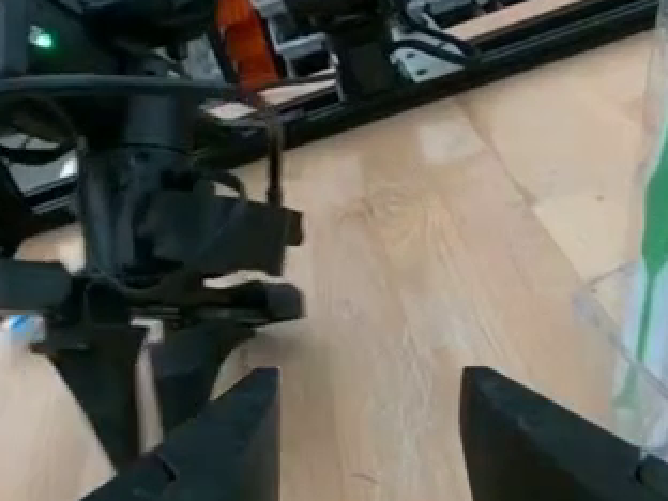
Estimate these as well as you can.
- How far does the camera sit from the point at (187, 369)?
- 33.6 cm
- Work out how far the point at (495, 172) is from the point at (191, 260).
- 26.5 cm
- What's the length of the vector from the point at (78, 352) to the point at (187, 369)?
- 5.8 cm
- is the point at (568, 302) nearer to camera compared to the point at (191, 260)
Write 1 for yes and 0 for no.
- 0
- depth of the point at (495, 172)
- 48.4 cm
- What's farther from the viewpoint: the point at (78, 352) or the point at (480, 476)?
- the point at (78, 352)
